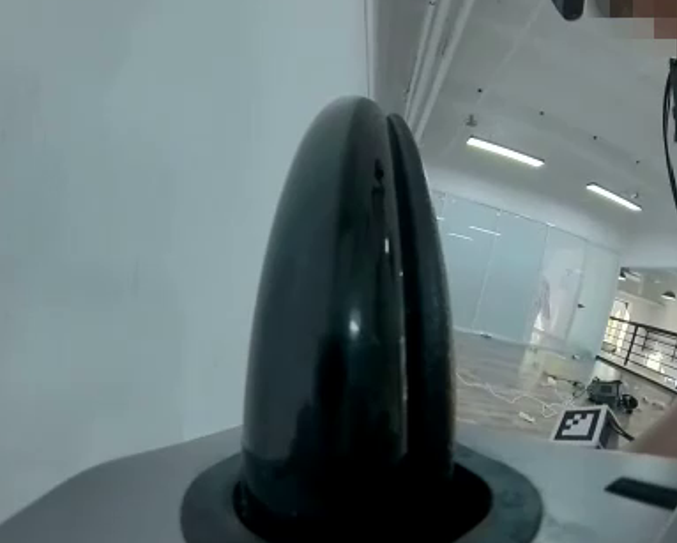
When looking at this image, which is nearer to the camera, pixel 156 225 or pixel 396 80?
pixel 156 225

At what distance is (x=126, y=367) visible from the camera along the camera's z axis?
33.5 cm

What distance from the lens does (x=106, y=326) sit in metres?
0.296

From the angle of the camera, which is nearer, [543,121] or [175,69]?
[175,69]

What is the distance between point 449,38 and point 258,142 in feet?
6.444

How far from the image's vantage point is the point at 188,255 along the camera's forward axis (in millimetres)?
445

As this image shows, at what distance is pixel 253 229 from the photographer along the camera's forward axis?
68.2 cm

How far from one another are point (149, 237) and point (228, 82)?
11.97 inches

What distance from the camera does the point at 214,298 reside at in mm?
555

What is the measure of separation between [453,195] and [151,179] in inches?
169.03

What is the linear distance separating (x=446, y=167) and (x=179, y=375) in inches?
173.47

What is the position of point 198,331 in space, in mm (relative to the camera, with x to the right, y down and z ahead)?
(-292, 124, 515)

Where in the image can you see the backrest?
(345, 344)

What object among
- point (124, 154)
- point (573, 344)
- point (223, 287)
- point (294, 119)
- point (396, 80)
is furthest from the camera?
point (573, 344)

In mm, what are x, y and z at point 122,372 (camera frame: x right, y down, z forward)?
(-327, 149, 328)

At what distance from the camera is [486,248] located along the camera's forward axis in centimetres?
388.5

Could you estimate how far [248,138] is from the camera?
1.748 feet

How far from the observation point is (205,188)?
44.7 centimetres
